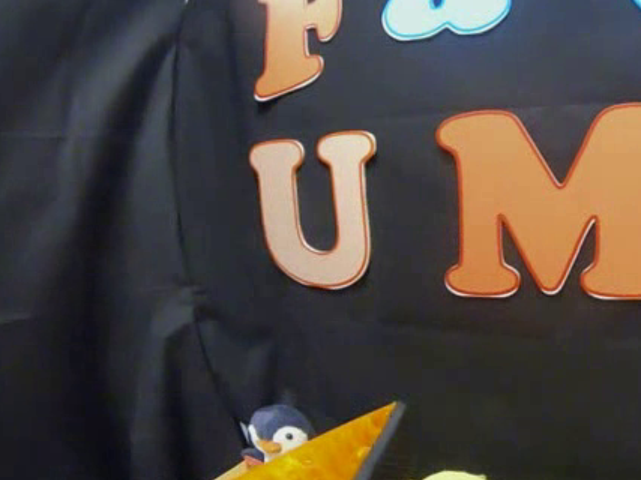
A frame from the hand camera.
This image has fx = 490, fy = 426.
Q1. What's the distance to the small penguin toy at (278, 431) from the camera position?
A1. I'd say 70.4 cm.

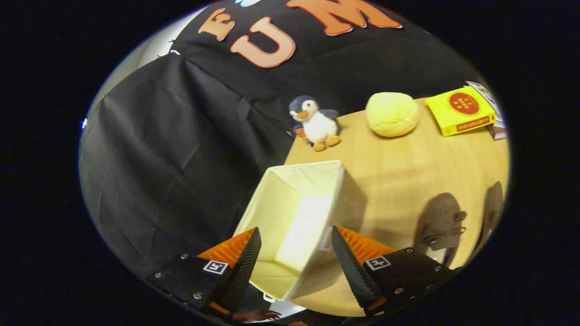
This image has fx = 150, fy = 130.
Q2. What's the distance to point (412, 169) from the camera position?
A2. I'd say 28.0 cm.

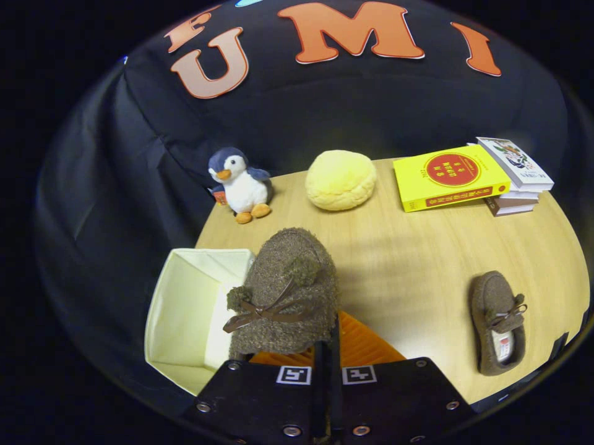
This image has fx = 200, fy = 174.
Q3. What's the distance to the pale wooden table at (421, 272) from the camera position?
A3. I'd say 31.1 cm.

